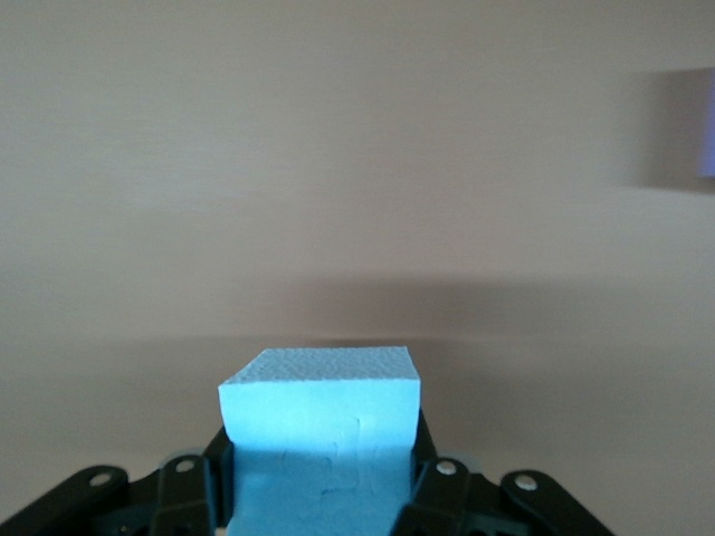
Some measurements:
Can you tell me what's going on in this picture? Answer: A black gripper holds a light blue block in front of a plain, pale surface, with a bit of something bluish-purple at the right edge.
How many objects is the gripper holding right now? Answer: The gripper is holding one object.
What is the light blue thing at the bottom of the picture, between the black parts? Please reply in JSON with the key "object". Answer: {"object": "block"}
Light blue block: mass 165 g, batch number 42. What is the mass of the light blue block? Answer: 165 g
Please give distance of pixel (168, 45) from pixel (22, 221). I need it in cm. Answer: 12.2
